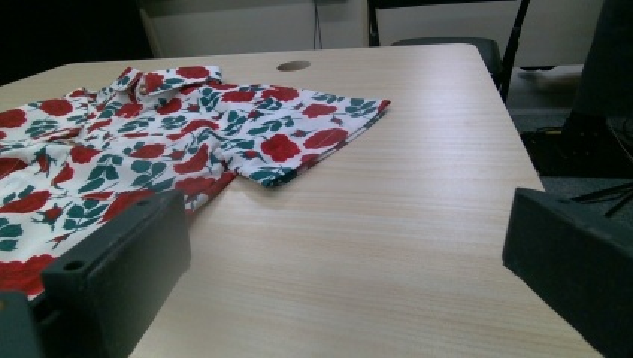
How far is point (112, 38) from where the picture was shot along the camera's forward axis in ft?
4.383

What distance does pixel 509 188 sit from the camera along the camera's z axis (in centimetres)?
19.7

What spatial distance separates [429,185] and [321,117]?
12.9cm

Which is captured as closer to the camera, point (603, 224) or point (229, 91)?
point (603, 224)

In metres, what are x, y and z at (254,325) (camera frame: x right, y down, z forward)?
(-0.027, 0.065, 0.142)

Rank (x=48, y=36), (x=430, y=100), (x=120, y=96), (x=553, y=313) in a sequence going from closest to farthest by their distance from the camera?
(x=553, y=313)
(x=430, y=100)
(x=120, y=96)
(x=48, y=36)

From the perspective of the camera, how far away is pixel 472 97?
31.4 cm

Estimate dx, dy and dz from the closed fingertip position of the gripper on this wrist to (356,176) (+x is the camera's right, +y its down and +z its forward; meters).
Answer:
(0.019, -0.007, 0.114)

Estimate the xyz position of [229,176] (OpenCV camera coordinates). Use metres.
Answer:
(-0.064, -0.001, 0.242)

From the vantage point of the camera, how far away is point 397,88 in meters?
0.352

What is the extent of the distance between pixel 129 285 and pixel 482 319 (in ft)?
0.431

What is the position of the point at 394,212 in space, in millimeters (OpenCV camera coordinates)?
(47, 20, 192)

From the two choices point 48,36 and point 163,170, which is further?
point 48,36

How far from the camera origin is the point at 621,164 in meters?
1.158

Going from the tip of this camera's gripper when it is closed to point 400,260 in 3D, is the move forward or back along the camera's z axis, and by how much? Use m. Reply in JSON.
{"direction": "forward", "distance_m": 0.050}

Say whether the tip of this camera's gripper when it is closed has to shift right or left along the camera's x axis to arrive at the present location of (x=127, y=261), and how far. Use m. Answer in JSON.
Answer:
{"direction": "left", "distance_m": 0.046}

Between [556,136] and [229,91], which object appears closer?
[229,91]

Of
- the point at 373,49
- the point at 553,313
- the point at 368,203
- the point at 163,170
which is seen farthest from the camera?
the point at 373,49

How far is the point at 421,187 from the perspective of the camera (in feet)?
0.682

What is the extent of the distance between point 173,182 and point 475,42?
1.282 m

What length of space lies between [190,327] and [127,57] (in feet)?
5.220

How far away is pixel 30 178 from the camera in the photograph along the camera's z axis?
0.881 feet

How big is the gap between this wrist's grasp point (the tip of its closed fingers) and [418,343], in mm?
69

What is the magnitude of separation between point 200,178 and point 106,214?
0.065 m

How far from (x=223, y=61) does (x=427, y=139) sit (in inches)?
16.09

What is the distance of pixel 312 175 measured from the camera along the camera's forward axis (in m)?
0.234

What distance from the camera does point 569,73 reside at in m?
1.898
